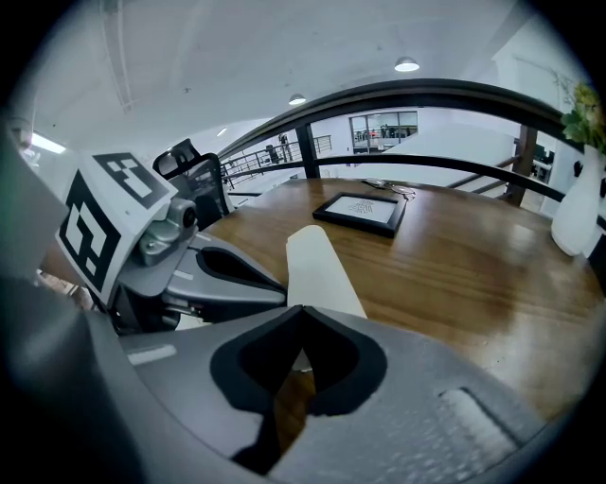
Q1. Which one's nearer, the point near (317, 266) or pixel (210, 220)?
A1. point near (317, 266)

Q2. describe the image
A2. A fisheye view past grey gripper jaws, with a second marker-tagged gripper at left, shows a wooden table holding a black frame, glasses and a white vase, with a dark railing behind it.

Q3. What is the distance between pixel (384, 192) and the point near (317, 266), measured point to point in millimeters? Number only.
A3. 270

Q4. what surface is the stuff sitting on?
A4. brown wooden table

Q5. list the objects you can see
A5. black picture frame, glasses, white vase with flowers, cream flat piece, grippers with fiducial markers, black chair, railing

